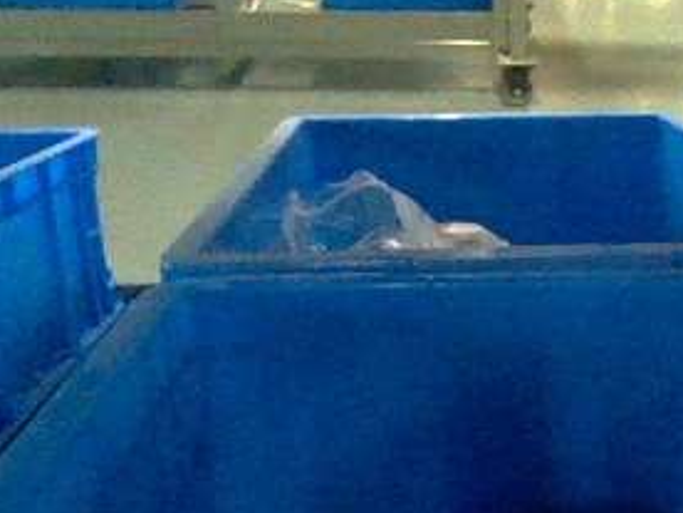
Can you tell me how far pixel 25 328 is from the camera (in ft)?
2.487

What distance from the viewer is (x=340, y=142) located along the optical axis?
92.4 cm

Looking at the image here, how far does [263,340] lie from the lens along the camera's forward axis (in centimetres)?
45.4

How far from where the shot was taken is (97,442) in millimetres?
337

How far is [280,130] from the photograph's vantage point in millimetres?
859

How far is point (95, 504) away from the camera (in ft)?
1.087

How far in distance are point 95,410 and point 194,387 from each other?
0.106m

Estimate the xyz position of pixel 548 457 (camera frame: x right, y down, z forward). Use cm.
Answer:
(9.6, 9.4, 45.6)

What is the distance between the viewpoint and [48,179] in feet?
2.671

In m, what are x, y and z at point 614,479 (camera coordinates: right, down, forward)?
(0.129, 0.106, 0.455)

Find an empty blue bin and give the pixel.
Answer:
(513, 303)

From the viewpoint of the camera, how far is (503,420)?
1.488ft
